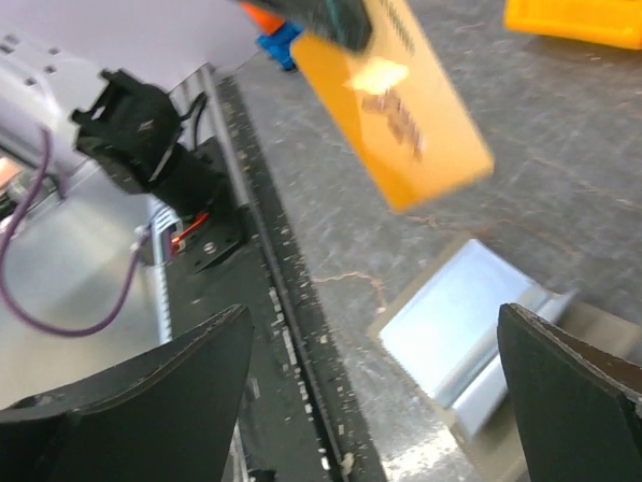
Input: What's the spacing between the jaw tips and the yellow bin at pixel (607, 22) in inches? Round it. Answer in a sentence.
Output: The fingertips are 12 inches from the yellow bin.
